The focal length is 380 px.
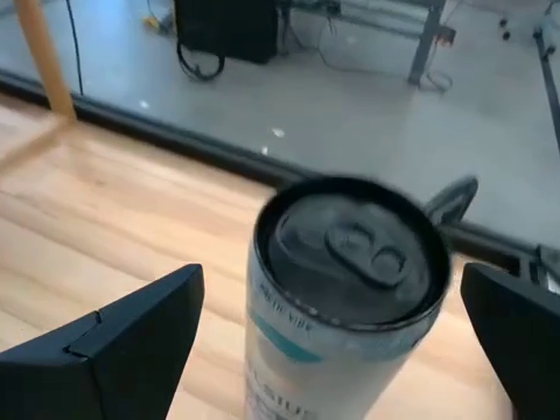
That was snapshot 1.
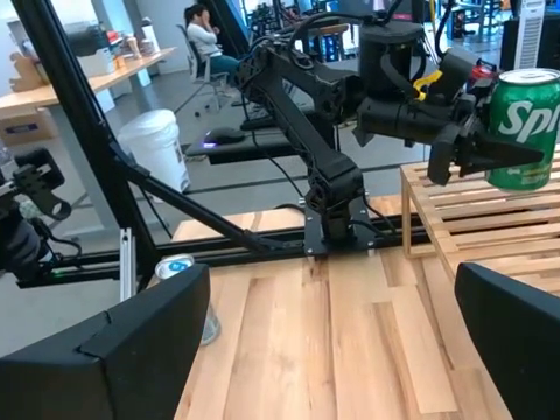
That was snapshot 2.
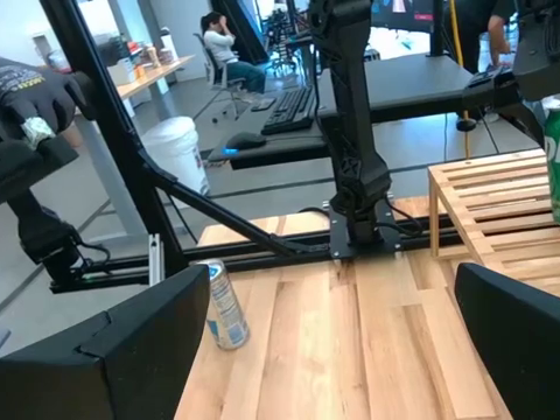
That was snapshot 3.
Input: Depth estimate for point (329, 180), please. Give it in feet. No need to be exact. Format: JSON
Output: {"answer_ft": 9}
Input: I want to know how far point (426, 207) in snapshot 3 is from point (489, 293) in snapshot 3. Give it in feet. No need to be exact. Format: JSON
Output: {"answer_ft": 2}
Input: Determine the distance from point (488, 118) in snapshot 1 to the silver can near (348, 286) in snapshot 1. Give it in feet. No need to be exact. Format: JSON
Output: {"answer_ft": 8}
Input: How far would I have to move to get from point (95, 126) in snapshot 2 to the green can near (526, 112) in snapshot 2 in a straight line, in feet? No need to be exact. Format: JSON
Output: {"answer_ft": 2}
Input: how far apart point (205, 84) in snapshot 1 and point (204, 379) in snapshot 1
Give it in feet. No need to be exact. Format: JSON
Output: {"answer_ft": 7}
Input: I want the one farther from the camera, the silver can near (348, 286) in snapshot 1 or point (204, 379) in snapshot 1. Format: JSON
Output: {"answer": "point (204, 379) in snapshot 1"}
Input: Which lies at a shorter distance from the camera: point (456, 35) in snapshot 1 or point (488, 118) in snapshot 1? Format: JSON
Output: {"answer": "point (488, 118) in snapshot 1"}
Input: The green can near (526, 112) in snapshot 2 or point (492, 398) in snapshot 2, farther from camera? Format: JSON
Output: {"answer": "point (492, 398) in snapshot 2"}
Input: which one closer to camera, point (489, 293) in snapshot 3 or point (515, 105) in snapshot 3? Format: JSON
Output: {"answer": "point (489, 293) in snapshot 3"}
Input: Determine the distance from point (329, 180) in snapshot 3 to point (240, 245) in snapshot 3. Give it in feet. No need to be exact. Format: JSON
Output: {"answer_ft": 7}
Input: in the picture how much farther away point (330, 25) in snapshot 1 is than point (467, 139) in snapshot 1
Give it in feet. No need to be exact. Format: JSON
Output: {"answer_ft": 3}
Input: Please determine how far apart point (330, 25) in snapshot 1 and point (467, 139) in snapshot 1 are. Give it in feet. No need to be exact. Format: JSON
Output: {"answer_ft": 5}
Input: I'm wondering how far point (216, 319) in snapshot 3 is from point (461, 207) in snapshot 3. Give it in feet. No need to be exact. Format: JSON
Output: {"answer_ft": 1}
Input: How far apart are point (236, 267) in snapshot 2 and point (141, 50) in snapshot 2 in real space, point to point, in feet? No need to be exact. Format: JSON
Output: {"answer_ft": 9}
